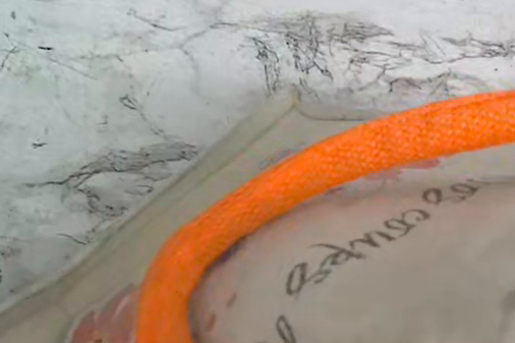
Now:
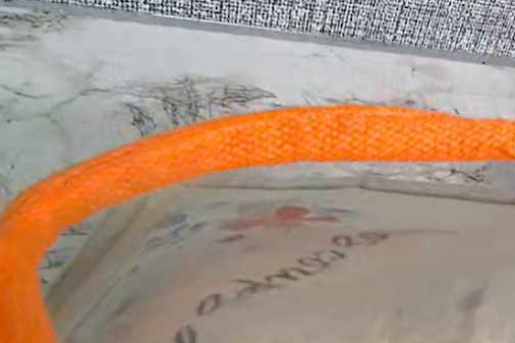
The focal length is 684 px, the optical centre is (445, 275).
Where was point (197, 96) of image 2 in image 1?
[318, 31]
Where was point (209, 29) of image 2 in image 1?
out of view
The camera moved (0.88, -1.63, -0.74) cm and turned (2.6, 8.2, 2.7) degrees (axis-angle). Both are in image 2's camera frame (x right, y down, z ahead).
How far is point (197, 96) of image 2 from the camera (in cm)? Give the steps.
In image 1: (318, 31)
Lens distortion: small, but non-square pixels can throw off triangulation
Depth by eye ≈ 49.8 cm
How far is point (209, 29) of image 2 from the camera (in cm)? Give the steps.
In image 1: out of view, so can't triangulate
Depth by eye ≈ 55.0 cm
